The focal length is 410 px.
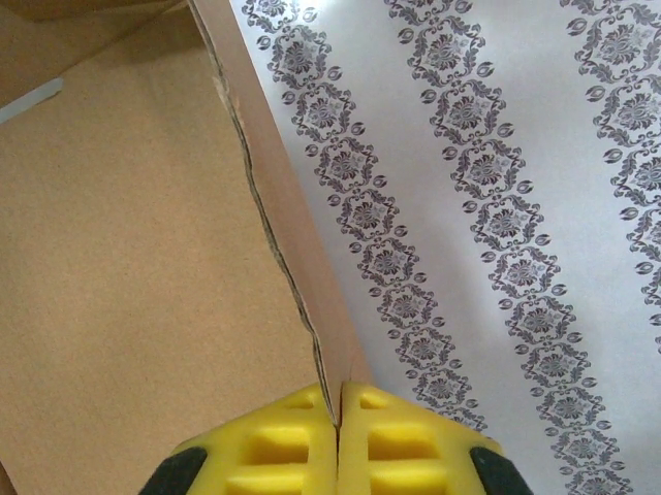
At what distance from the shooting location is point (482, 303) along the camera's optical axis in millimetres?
455

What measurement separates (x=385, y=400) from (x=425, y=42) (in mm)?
388

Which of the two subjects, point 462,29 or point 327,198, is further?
point 327,198

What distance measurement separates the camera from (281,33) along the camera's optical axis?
41.2cm

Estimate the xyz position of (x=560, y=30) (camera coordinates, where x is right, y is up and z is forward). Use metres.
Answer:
(0.202, 0.195, 0.353)

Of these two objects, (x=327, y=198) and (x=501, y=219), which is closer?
(x=501, y=219)

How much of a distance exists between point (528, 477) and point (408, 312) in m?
0.274

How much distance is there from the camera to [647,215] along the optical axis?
38.4 cm

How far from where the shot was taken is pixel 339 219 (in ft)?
1.519

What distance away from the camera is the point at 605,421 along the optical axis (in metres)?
0.463

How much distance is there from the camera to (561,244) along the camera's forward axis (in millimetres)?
413

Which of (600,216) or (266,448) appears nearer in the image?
(266,448)

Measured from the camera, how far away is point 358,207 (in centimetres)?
45.4

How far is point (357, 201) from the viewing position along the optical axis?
451 mm

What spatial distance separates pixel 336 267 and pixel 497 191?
19.5cm

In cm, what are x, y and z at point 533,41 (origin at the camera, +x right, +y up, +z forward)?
(18.2, 18.9, 36.1)

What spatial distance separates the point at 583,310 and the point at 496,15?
30.8 centimetres
